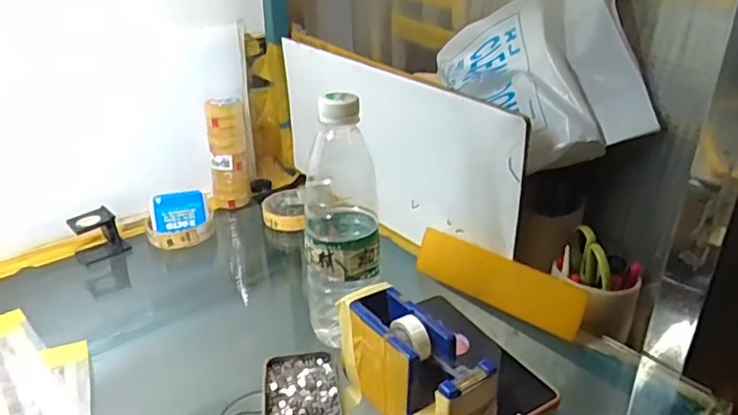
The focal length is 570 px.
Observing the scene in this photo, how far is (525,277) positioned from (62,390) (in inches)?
16.93

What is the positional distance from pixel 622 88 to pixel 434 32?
33.1 centimetres

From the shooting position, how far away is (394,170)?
69.5cm

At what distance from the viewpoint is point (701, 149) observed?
1.426 feet

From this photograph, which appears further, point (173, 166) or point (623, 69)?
point (173, 166)

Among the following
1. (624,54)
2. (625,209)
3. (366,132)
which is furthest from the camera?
(366,132)

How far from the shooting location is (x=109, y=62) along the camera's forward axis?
920mm

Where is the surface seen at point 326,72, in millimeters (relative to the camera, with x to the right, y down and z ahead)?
(-55, -173, 739)

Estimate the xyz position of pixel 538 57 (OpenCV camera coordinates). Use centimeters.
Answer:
(17.1, -15.1, 57.7)

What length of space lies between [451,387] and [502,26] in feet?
1.317

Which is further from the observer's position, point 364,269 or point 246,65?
point 246,65

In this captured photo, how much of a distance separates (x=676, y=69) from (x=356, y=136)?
36.1cm

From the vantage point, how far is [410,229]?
704 millimetres

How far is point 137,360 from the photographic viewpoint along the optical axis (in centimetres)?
84.0

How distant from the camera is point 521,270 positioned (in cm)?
57.8

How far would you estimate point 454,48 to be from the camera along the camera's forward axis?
0.678 metres

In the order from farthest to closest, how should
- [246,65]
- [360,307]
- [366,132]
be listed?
[246,65] > [366,132] > [360,307]

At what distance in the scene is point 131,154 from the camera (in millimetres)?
919

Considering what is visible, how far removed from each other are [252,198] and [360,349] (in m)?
0.447

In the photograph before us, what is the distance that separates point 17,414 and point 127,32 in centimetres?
65.1

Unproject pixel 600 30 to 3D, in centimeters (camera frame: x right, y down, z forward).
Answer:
(21.7, -16.6, 53.7)

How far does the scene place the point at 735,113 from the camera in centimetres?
40.2

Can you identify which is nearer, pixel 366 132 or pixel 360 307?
pixel 360 307
